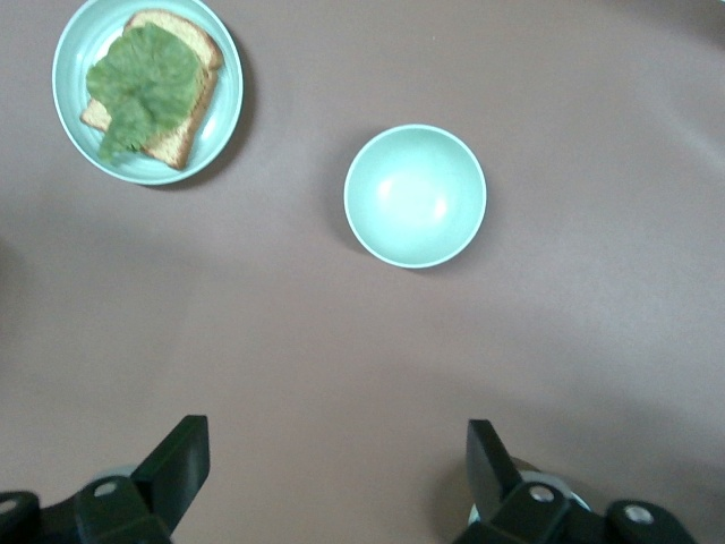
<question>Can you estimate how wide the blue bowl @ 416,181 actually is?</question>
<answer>13.5 cm</answer>
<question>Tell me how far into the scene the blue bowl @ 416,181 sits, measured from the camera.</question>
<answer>46.1 cm</answer>
